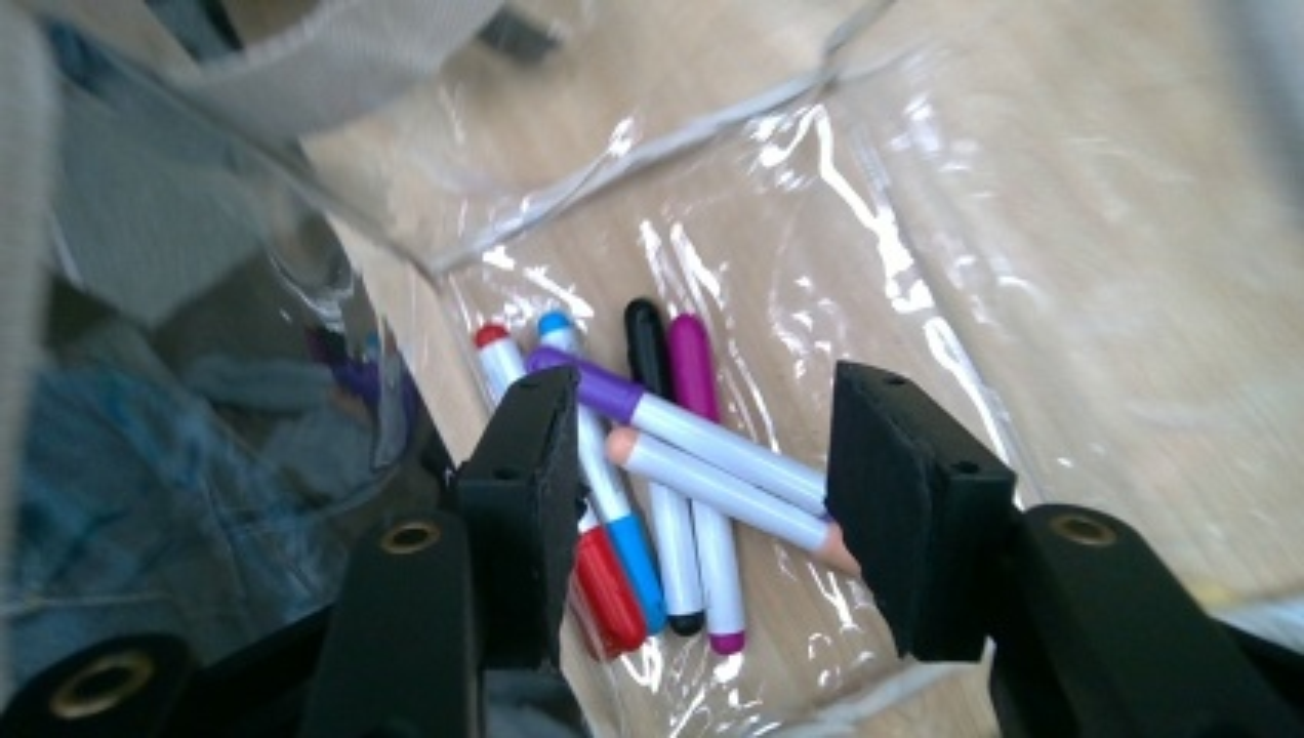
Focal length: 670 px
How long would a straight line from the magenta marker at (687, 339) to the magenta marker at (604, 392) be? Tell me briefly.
Looks like 41 millimeters.
